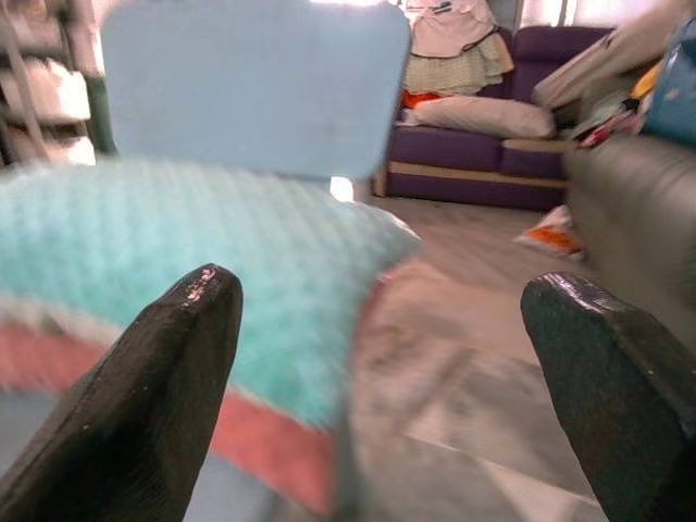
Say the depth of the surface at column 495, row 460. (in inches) approximately 30.2 in
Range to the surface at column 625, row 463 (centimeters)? approximately 7.0 cm
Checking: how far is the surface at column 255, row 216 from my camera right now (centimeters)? approximately 32.4 cm
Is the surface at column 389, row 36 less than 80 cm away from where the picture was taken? yes
